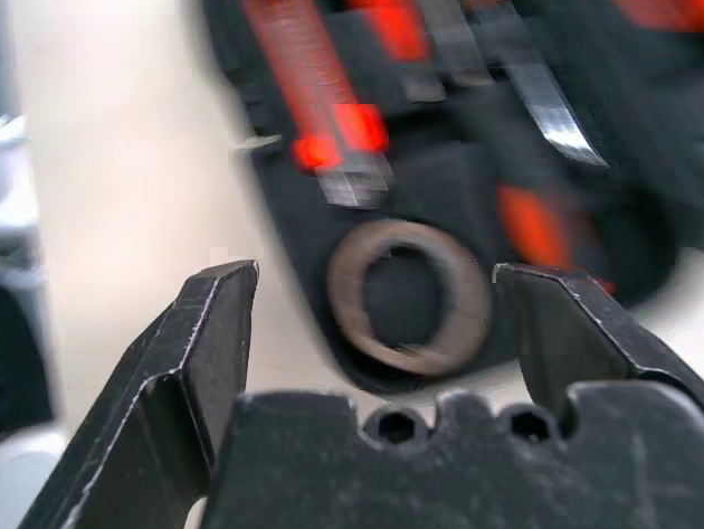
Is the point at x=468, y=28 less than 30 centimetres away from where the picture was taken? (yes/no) Yes.
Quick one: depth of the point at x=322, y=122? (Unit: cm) Its depth is about 17.0 centimetres.
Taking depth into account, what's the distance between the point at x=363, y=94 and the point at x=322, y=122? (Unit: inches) Straight line: 0.8 inches.
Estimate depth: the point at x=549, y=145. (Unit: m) Close to 0.171 metres.
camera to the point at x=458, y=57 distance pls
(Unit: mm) 178 millimetres.
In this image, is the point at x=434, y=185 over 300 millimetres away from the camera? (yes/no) No.
